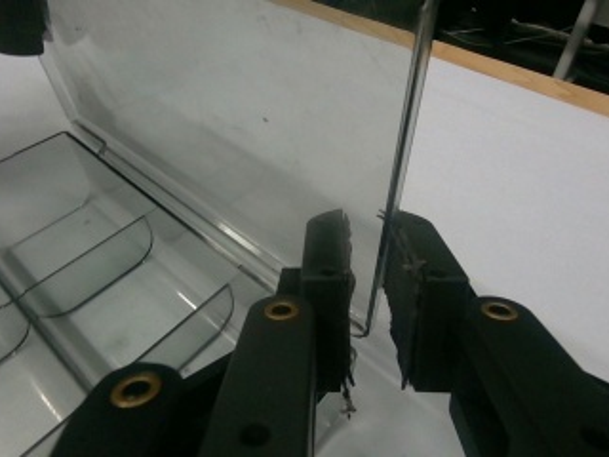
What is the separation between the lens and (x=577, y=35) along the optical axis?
1.44 m

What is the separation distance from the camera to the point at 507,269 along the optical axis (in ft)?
0.65

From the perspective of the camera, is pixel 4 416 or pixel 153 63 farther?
pixel 4 416

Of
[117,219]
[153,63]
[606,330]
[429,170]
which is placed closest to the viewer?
[153,63]

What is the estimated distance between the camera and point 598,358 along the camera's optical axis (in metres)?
0.17

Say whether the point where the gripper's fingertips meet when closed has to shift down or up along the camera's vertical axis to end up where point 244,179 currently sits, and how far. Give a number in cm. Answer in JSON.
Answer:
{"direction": "up", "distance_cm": 2.1}

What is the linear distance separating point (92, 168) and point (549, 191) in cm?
24.9

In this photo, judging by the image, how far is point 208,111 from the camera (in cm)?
11.9

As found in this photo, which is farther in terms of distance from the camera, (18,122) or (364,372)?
(18,122)

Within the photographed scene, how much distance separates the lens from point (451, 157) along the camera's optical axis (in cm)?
25.9

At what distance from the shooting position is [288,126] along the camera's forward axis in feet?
0.32

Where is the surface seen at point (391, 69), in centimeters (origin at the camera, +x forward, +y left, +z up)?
(7.0, -1.5, 2.7)

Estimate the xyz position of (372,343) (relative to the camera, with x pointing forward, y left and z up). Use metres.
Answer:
(0.175, -0.029, -0.049)

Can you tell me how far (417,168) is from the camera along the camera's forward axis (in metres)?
0.25

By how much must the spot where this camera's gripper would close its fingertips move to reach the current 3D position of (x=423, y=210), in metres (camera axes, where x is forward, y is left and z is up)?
(0.116, -0.052, 0.016)

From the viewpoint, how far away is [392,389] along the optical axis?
16.2cm

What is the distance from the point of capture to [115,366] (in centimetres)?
17.1

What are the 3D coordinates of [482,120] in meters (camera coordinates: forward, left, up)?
(0.286, -0.126, 0.076)

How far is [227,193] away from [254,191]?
2.1 cm

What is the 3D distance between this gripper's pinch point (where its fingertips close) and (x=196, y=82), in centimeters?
6.4

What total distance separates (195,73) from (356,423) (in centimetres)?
13.2

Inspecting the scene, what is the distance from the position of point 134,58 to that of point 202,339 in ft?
0.36

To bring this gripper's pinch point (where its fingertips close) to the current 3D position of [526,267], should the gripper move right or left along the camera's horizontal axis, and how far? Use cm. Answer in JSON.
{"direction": "right", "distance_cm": 9.6}

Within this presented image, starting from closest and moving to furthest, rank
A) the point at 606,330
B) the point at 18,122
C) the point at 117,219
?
the point at 606,330 → the point at 117,219 → the point at 18,122

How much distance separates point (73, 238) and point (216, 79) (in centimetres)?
15.6

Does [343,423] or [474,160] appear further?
[474,160]

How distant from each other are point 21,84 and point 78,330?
25.0cm
